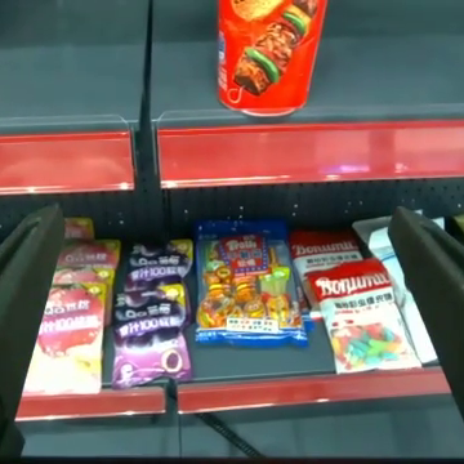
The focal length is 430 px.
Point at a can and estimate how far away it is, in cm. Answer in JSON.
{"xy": [268, 27], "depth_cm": 25.3}
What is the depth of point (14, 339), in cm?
9.3
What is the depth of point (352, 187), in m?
0.73
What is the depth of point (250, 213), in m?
0.76
